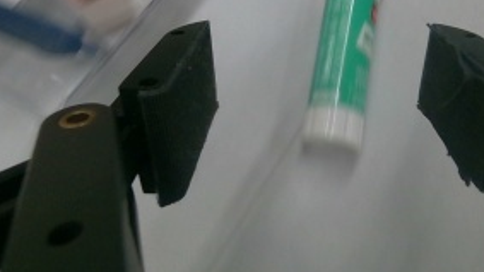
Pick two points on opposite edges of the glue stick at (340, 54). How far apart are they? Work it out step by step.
Physical size ≈ 2.3 cm
Endpoints: (317, 51), (371, 60)
Size in pixels = sqrt((371 - 317)^2 + (60 - 51)^2) = 55 px
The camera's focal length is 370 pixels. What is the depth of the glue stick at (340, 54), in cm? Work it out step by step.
Depth = focal length * physical size / size in pixels = 370 * 2.3 / 55 = 15.5 cm
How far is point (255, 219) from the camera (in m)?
0.156
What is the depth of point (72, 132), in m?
0.072
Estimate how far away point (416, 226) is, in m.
0.157
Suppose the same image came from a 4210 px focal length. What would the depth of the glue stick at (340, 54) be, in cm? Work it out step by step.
Depth = focal length * physical size / size in pixels = 4210 * 2.3 / 55 = 176.1 cm
